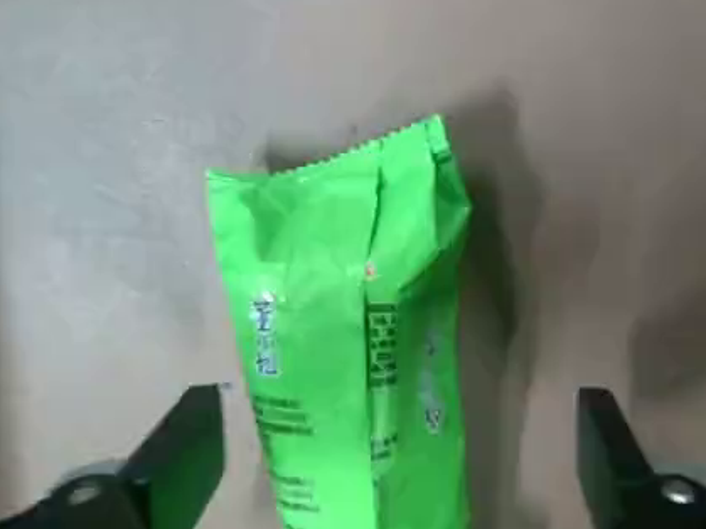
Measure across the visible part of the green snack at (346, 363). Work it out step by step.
Actual size ≈ 4.5 cm
Edge pixels: (247, 383), (457, 341)
Apparent size = √((457 − 247)² + (383 − 341)²) = 214 px
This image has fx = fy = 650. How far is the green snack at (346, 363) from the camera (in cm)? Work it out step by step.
Depth = focal length × actual size ÷ apparent size = 650 × 4.5 ÷ 214 = 13.7 cm
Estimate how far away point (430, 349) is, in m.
0.137
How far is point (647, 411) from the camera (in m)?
0.162
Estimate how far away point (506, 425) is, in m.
0.168
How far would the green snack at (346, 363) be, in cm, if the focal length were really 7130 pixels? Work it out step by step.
Depth = focal length × actual size ÷ apparent size = 7130 × 4.5 ÷ 214 = 149.9 cm
